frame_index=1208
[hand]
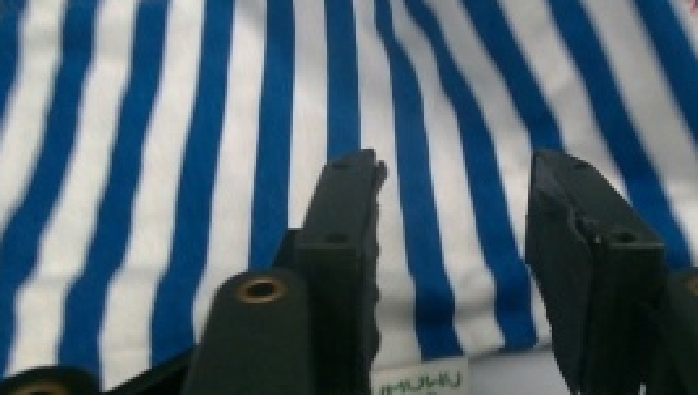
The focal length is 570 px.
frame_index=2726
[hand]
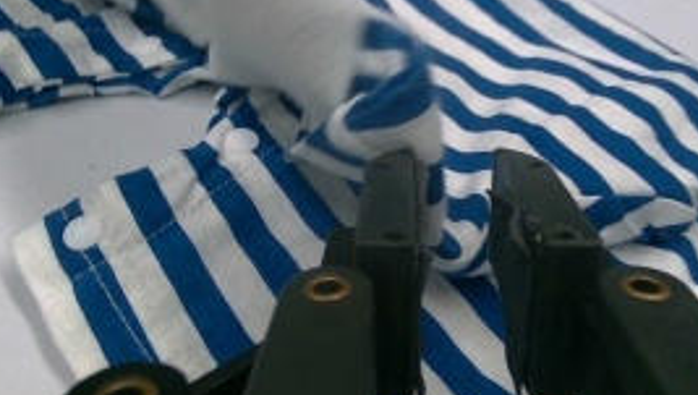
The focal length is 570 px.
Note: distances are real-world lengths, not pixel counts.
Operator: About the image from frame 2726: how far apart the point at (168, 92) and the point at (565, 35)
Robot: 14 centimetres.
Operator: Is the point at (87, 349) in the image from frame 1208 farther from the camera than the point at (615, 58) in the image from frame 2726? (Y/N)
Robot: N.
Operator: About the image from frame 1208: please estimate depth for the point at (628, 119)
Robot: 15 centimetres.
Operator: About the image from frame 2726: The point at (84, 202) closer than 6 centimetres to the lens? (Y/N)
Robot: N.
